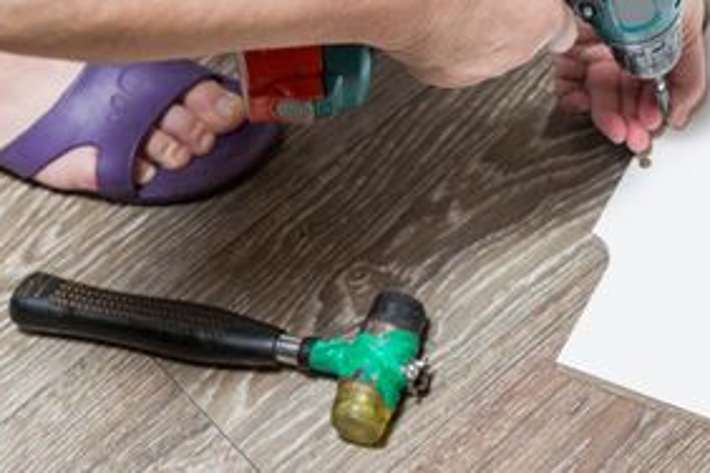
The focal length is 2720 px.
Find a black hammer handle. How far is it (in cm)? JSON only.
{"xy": [142, 323], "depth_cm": 156.6}
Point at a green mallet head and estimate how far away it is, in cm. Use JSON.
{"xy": [376, 366], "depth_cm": 153.3}
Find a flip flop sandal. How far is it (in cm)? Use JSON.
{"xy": [127, 129], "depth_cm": 163.1}
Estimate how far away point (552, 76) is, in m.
1.660
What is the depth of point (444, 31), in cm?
140.5
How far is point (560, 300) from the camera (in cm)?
158.5
